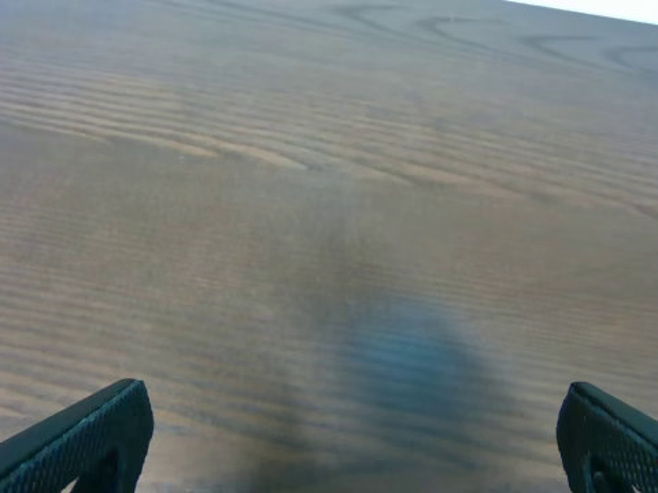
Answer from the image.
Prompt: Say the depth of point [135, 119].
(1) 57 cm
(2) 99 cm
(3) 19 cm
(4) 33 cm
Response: 4

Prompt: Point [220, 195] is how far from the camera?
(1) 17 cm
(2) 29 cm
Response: 2

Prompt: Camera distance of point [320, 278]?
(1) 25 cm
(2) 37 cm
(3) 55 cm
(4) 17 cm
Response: 1

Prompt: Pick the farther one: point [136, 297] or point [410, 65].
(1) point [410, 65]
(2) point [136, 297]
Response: 1

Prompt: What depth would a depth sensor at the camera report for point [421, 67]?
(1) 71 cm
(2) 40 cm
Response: 2

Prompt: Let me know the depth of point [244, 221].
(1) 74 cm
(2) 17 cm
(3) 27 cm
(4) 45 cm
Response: 3

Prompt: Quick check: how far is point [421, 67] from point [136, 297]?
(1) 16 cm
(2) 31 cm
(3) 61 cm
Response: 2

